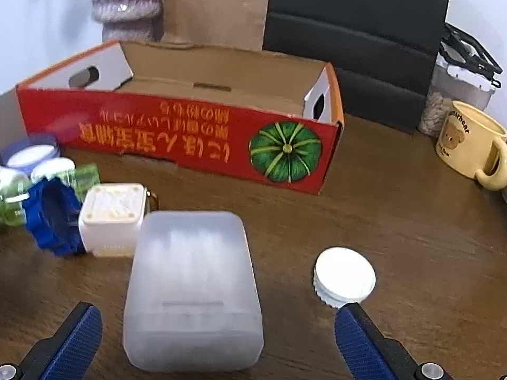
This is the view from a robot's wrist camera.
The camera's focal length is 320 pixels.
Hit the yellow mug from its right side, as seen in the image: would it move toward the picture's middle?
(a) no
(b) yes
=> b
To centre the yellow mug in the frame, would a right or left pan of the camera help?
(a) right
(b) left
=> a
